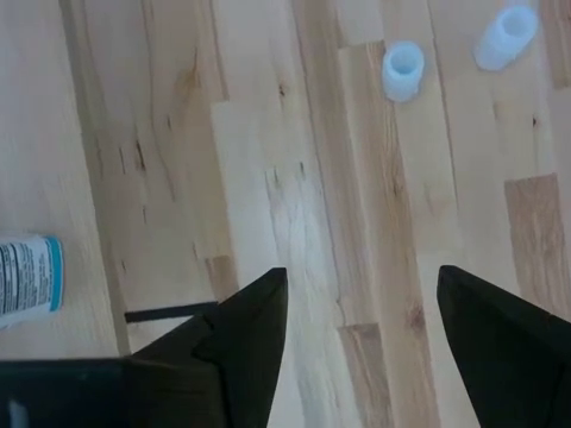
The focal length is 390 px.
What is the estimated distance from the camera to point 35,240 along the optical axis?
246 millimetres

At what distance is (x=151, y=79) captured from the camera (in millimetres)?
403

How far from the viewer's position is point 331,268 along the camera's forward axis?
1.214ft

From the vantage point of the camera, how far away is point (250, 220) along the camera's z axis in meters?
0.386

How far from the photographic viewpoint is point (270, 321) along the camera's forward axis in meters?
0.084

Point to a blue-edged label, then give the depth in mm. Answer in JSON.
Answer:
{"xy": [1, 285], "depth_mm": 218}

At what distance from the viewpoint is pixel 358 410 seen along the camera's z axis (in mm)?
371

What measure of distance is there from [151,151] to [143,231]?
3.21 inches

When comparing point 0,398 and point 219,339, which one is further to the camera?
point 219,339

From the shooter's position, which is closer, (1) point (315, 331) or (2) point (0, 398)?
(2) point (0, 398)

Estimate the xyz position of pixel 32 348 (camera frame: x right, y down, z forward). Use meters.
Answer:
(-0.162, 0.088, 0.265)

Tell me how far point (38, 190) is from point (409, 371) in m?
0.336

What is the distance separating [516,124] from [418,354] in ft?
0.766

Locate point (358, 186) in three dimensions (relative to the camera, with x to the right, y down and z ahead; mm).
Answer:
(70, -26, 361)

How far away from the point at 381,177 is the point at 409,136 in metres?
0.047

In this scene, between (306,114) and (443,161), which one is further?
(306,114)

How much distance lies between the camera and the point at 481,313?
0.077m

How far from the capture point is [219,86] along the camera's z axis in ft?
1.272
